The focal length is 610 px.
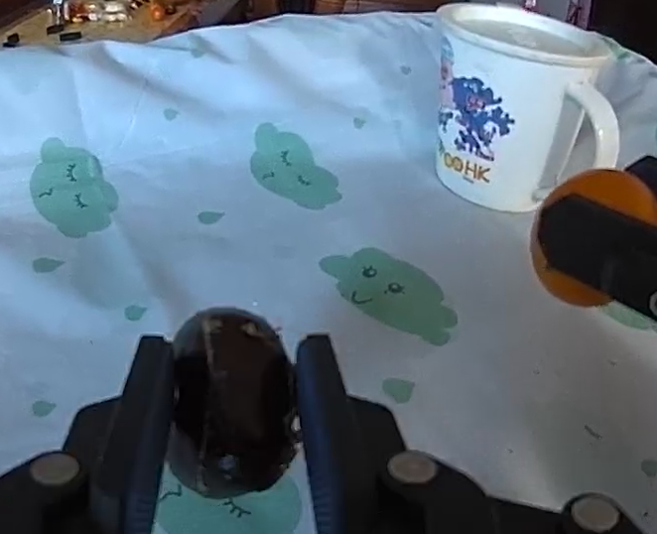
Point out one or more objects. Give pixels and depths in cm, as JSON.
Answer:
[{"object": "dark fruit", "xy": [234, 396], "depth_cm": 11.5}]

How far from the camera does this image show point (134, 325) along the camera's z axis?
0.742 feet

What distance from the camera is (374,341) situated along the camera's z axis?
23.4cm

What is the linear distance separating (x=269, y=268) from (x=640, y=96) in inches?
12.12

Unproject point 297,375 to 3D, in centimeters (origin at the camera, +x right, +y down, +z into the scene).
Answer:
(-0.6, 2.1, 11.4)

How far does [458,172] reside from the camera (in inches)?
13.06

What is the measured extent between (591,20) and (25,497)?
2.099m

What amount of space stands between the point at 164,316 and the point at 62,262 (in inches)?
2.31

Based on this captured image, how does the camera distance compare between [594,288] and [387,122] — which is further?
[387,122]

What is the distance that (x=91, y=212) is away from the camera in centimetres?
28.6

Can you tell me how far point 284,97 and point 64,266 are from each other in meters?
0.170

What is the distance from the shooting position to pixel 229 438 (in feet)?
0.376

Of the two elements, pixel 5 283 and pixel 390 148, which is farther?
pixel 390 148

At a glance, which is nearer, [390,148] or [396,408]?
[396,408]

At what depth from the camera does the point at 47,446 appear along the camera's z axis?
0.176m

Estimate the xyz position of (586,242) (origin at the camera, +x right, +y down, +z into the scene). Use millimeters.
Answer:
(59, -4, 129)

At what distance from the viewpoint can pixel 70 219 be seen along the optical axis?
0.278 meters

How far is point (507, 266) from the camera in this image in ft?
0.939
